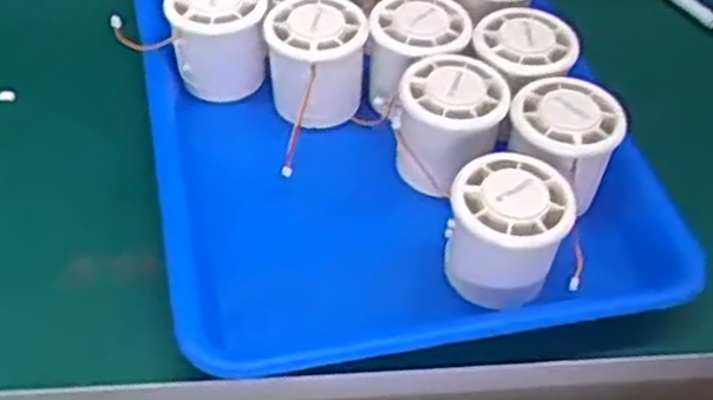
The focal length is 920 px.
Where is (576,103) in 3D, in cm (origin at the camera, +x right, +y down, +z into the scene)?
(11.1, -4.9, 46.3)

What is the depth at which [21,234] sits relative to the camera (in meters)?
0.500

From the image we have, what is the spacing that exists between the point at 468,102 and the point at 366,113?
3.49 inches

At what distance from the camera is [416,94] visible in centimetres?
46.8

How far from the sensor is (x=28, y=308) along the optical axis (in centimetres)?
48.3

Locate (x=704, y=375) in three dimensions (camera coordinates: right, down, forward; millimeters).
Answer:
(169, 86, 448)

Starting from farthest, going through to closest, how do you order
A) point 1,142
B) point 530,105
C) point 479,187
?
1. point 1,142
2. point 530,105
3. point 479,187

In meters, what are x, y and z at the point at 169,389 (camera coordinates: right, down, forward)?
(-0.086, 0.087, 0.419)

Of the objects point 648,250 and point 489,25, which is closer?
point 648,250

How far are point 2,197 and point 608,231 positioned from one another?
0.324 m

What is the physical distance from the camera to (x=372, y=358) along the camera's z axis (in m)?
0.405

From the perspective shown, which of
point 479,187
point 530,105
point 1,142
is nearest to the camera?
point 479,187

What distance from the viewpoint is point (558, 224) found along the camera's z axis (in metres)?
0.412

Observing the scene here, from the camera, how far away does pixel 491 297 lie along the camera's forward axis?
0.439 meters

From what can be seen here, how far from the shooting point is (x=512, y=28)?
0.503 meters

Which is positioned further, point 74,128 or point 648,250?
point 74,128

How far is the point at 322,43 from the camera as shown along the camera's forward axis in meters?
0.490

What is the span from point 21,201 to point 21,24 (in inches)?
5.03

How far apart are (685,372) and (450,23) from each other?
22.0 centimetres

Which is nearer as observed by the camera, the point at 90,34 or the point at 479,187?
the point at 479,187

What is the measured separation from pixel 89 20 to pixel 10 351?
0.699 ft

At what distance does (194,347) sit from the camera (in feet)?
1.312

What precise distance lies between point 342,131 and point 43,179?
17.2 centimetres
